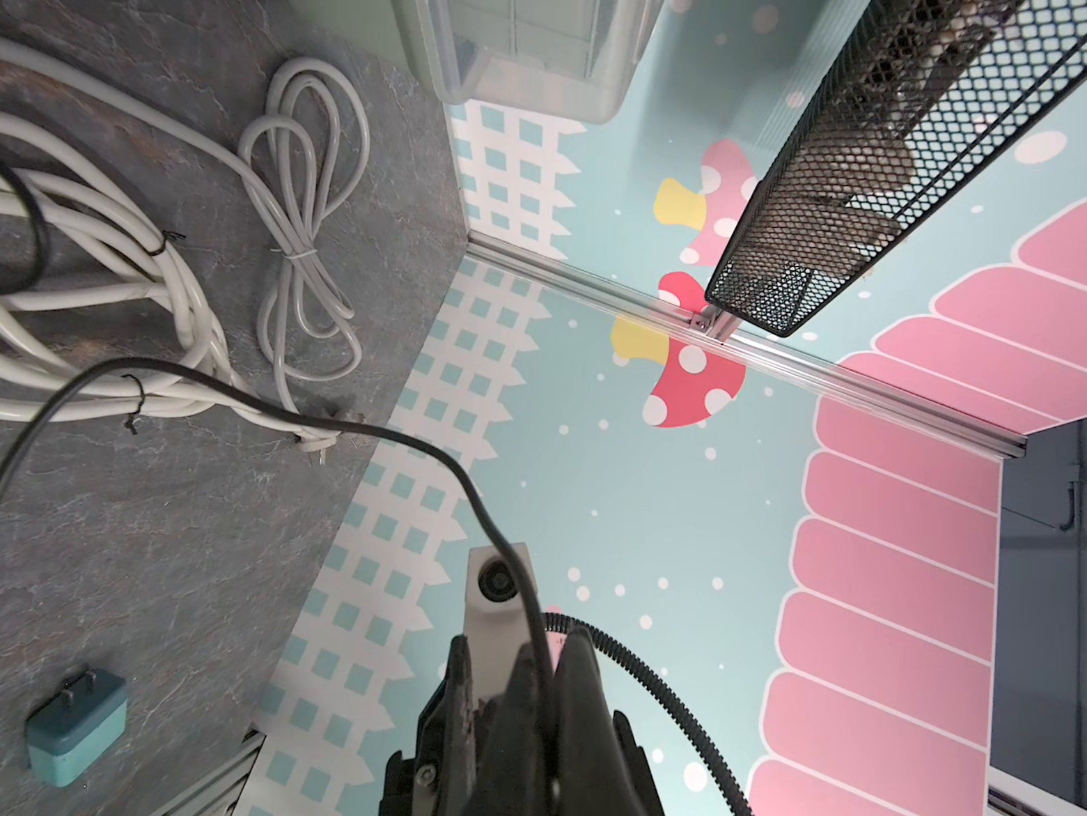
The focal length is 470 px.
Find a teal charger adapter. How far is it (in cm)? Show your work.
Pixel: (75, 727)
Edge pixels: (54, 698), (102, 753)
Apparent size = sqrt((102 - 54)^2 + (753 - 698)^2) = 73 px
Physical size ≈ 4.7 cm
Depth = focal length * physical size / apparent size = 470 * 4.7 / 73 = 30.3 cm
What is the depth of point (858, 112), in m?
0.254
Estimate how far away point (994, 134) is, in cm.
22.7
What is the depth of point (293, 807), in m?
0.589
